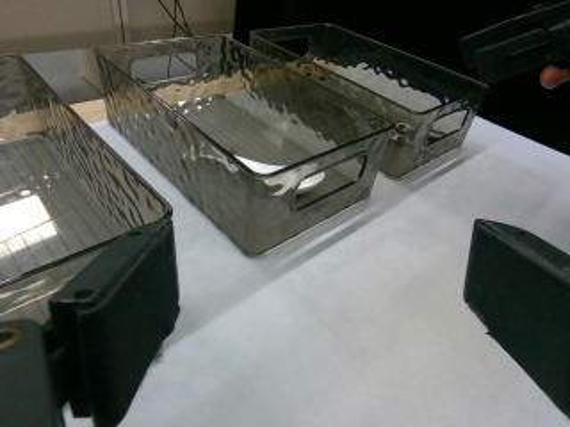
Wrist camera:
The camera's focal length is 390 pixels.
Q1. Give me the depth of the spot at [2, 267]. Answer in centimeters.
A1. Around 25.7 cm

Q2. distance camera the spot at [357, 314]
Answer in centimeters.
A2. Around 26.4 cm

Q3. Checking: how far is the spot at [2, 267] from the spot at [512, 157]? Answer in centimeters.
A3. Around 53.0 cm

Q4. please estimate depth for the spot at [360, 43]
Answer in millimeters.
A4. Around 545 mm

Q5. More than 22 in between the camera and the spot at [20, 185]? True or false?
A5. False

